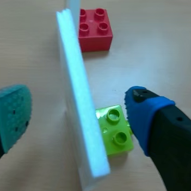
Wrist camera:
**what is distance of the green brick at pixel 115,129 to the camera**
About 15.5 centimetres.

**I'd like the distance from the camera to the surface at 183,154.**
About 8.7 centimetres.

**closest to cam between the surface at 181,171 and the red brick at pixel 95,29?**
The surface at 181,171.

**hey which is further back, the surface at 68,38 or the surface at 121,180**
The surface at 121,180.

